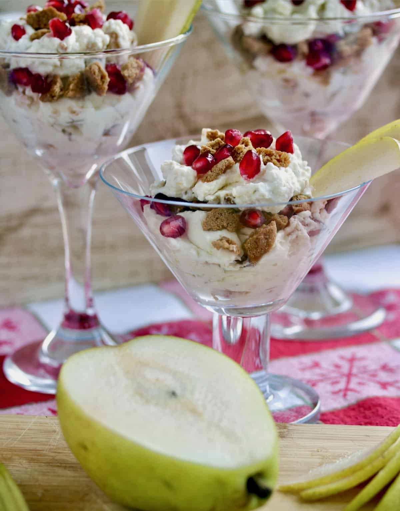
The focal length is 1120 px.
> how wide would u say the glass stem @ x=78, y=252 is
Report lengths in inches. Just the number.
0.5
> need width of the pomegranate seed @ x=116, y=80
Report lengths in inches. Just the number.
0.3
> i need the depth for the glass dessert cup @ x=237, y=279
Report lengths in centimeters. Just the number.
42.4
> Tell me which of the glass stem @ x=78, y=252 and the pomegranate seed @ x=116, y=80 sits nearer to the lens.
pomegranate seed
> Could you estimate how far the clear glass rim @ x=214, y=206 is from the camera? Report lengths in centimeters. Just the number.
39.7
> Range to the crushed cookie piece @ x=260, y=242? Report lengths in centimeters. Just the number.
41.0
